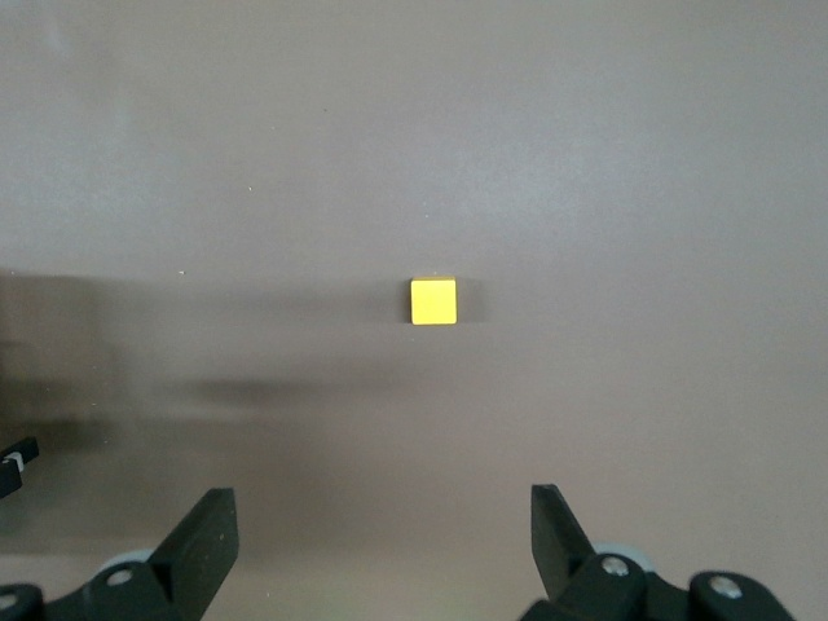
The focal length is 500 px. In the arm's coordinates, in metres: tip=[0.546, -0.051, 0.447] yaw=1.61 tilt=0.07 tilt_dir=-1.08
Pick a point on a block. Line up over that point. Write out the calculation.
Block: at (434, 302)
Going straight down, the gripper lands at: (427, 312)
Offset right in the picture ≈ 0.008 m
Offset up in the picture ≈ 0.012 m
Picture right, in the arm's axes = (cos(yaw), sin(yaw)) = (cos(1.61), sin(1.61)) = (-0.039, 0.999)
Picture up, in the arm's axes = (-sin(yaw), cos(yaw)) = (-0.999, -0.039)
Move = offset right × picture right + offset up × picture up = 0.008 × (-0.039, 0.999) + 0.012 × (-0.999, -0.039) = (-0.012, 0.008) m
Target = tip + move = (0.546, -0.051) + (-0.012, 0.008) = (0.534, -0.043) m
Distance to move = √((-0.012)² + 0.008²) = 0.014 m
Lined up before moving (within 0.02 m)? 0.014 < 0.02, so yes
